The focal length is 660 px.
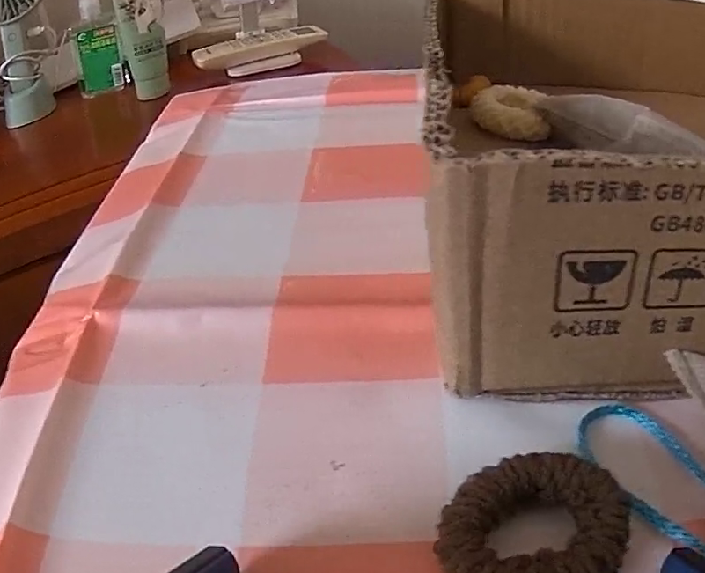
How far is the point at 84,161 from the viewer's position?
510 mm

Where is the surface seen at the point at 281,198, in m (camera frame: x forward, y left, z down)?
(0.295, 0.033, -0.040)

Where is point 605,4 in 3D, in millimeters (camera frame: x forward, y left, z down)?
(337, -138, -170)

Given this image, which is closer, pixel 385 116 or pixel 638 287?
pixel 638 287

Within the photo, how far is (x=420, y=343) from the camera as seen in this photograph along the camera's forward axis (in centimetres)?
20.9

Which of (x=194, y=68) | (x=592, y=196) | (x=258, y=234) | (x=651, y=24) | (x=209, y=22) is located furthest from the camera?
(x=209, y=22)

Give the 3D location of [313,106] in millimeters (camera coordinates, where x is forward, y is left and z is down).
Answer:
(385, 25, -108)

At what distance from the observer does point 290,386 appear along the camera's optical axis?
0.20m

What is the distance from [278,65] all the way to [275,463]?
21.11 inches

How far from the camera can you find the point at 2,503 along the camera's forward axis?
0.17 metres

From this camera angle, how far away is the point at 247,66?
0.63 meters

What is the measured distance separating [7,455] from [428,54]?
0.20m

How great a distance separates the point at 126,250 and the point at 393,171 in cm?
12.8

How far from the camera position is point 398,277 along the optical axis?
238mm

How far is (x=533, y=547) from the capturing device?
0.15m

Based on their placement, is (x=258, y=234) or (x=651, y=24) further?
(x=651, y=24)

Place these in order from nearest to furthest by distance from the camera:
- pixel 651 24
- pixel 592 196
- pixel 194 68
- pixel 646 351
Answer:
1. pixel 592 196
2. pixel 646 351
3. pixel 651 24
4. pixel 194 68

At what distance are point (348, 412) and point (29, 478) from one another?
100 millimetres

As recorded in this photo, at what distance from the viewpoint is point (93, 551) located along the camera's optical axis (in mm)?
157

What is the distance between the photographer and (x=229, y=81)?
2.048 feet

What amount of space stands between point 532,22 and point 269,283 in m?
0.23

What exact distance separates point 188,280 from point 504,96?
0.17m

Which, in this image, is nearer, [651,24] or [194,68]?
[651,24]
